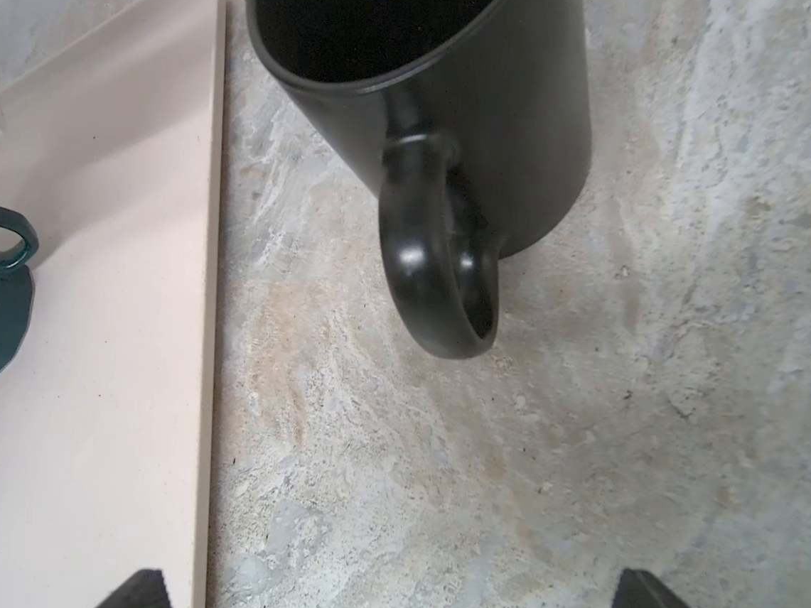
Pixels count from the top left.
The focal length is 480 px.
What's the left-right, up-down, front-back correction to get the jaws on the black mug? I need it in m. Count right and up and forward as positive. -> [+0.014, +0.080, +0.053]
